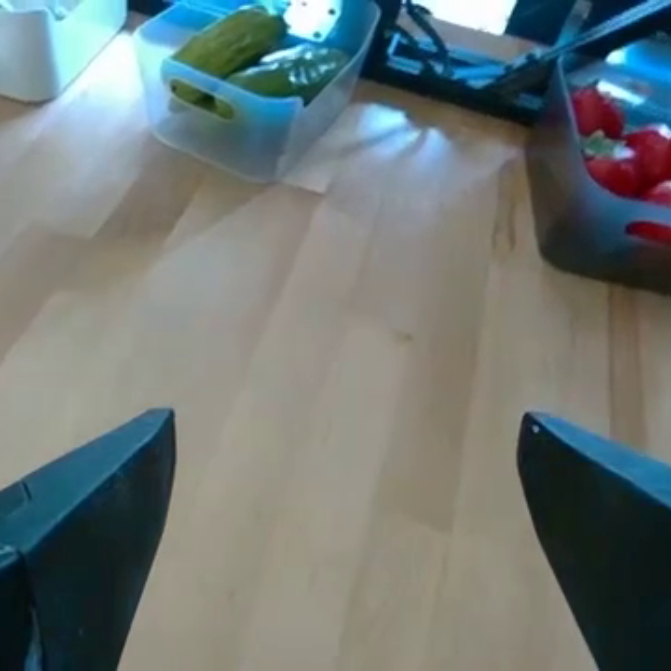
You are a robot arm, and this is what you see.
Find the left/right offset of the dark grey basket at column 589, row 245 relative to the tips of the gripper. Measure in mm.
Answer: From here, 215mm to the right.
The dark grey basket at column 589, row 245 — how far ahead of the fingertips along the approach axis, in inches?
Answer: Approx. 13.8in.
